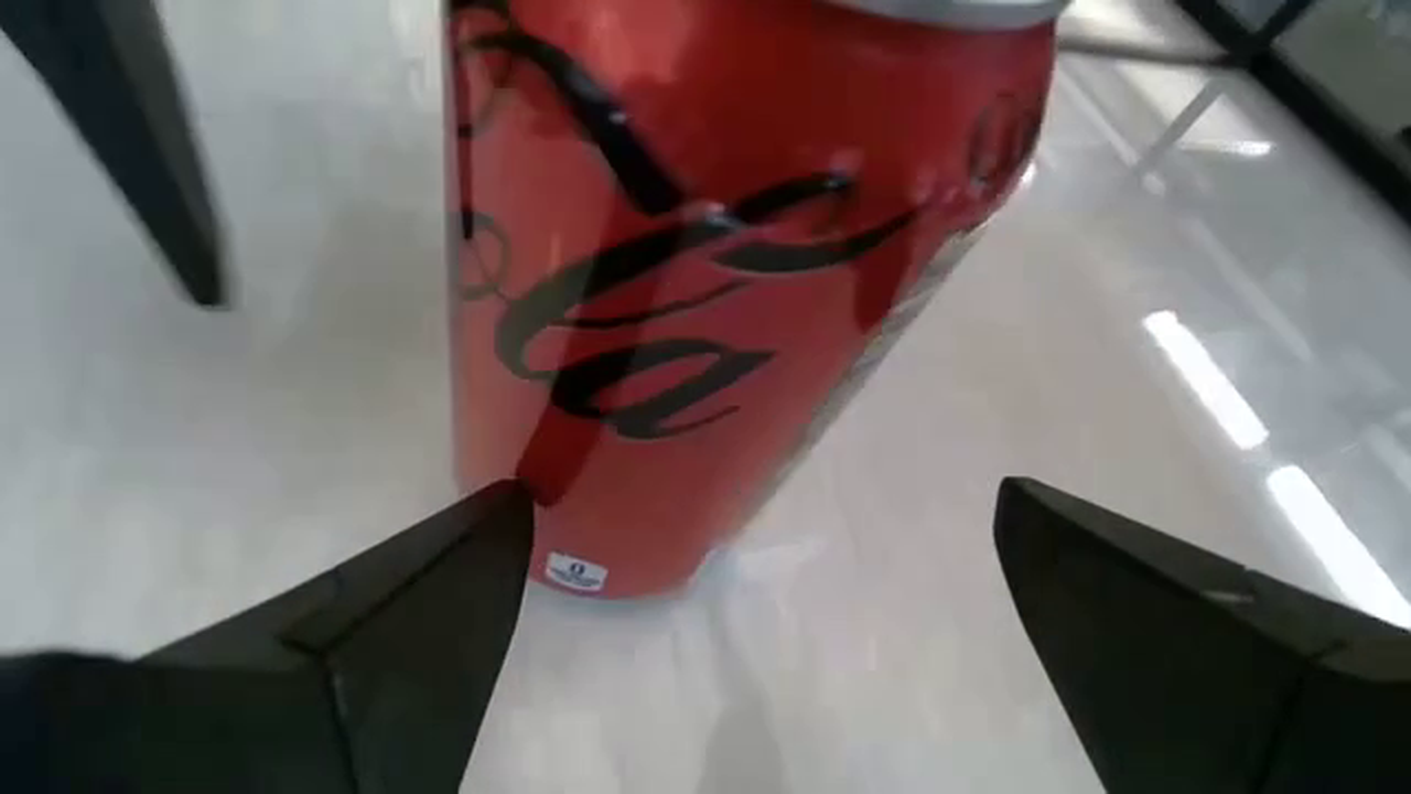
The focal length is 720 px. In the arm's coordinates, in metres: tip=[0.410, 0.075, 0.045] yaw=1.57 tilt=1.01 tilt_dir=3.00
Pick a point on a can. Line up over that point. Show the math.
Can: pixel (706, 287)
Going straight down, the gripper lands at: (773, 519)
Error right in the image ≈ -0.020 m
Error up in the image ≈ 0.002 m
Image right, in the arm's axes = (cos(yaw), sin(yaw)) = (cos(1.57), sin(1.57)) = (0.001, 1.000)
Image up, in the arm's axes = (-sin(yaw), cos(yaw)) = (-1.000, 0.001)
Move = error right × image right + error up × image up = -0.020 × (0.001, 1.000) + 0.002 × (-1.000, 0.001) = (-0.002, -0.020) m
New position = tip + move = (0.410, 0.075) + (-0.002, -0.020) = (0.408, 0.055) m
Distance to move = √((-0.002)² + (-0.020)²) = 0.02010 m
Lined up already (within 0.02 m)? 0.02010 ≥ 0.02, so no
